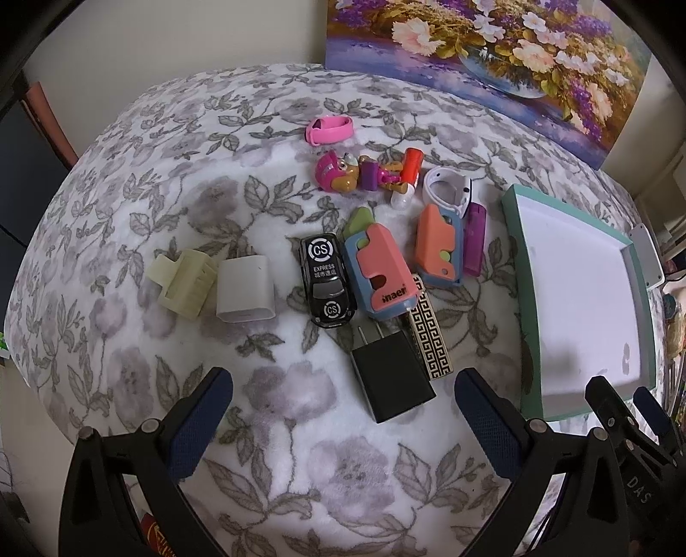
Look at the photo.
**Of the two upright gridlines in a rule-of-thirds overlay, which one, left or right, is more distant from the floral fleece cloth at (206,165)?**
right

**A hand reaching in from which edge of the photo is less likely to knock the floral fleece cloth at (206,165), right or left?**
right

